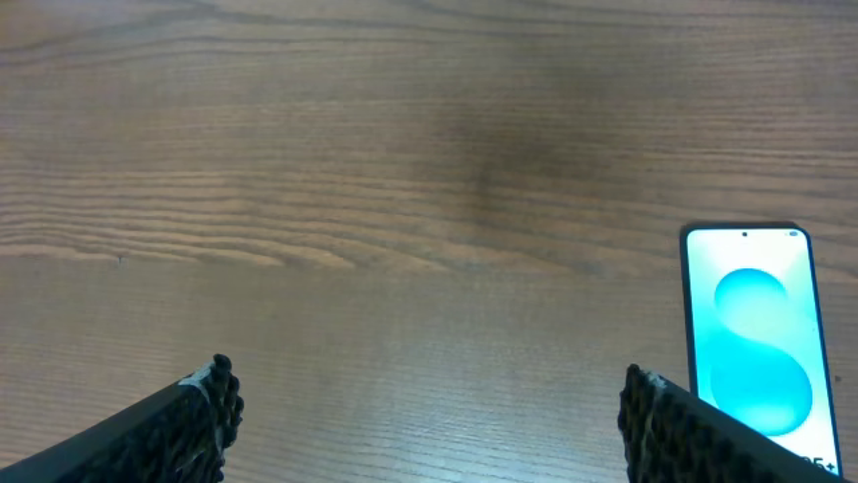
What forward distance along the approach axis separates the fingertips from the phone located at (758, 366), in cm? 13.6
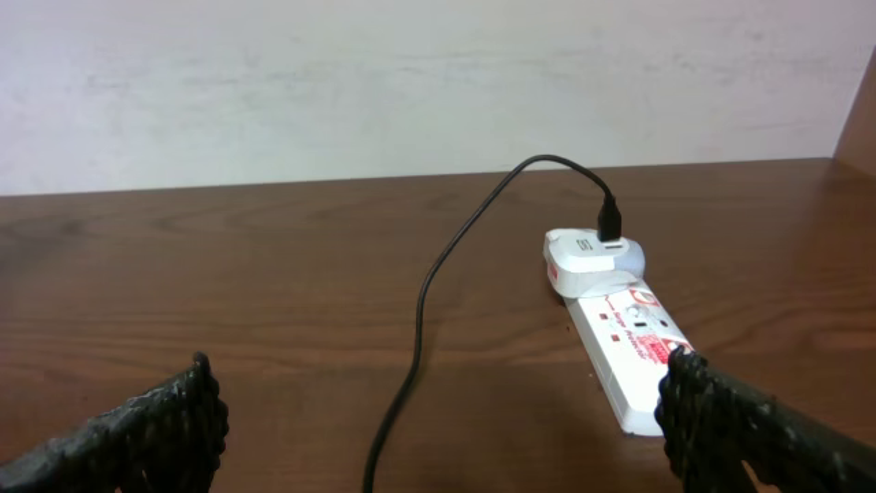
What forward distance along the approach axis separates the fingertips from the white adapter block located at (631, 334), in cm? 17.5
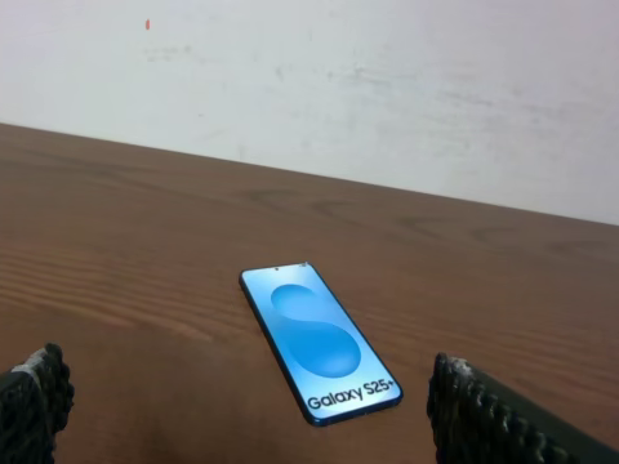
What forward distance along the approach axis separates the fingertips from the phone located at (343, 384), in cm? 14.3
